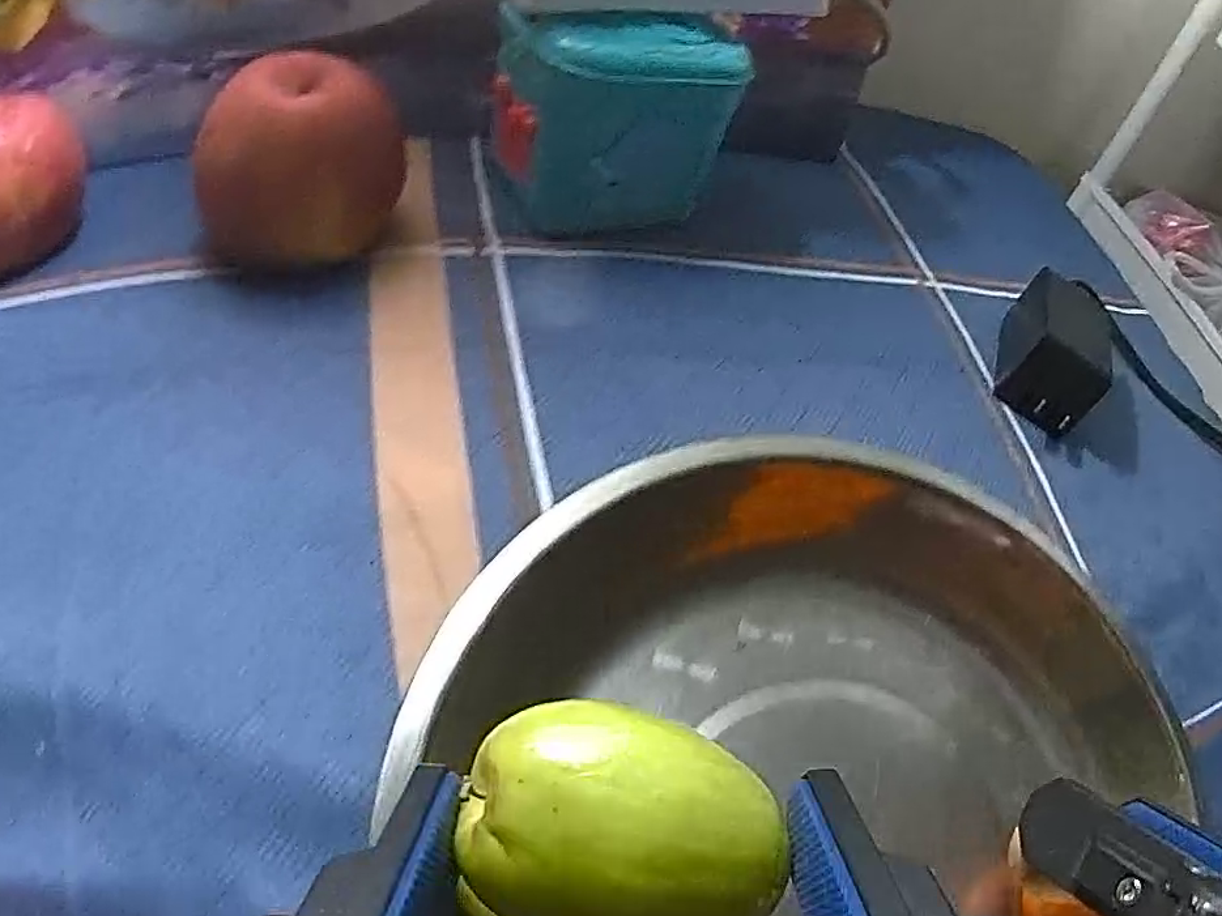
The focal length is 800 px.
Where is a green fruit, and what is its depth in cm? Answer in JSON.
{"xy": [613, 840], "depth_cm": 9.7}
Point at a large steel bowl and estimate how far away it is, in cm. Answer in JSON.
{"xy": [824, 604], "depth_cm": 22.6}
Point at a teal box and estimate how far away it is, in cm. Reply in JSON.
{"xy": [613, 109], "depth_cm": 23.4}
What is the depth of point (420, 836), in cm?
9.7
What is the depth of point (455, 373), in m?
0.23
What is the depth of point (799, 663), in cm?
21.7
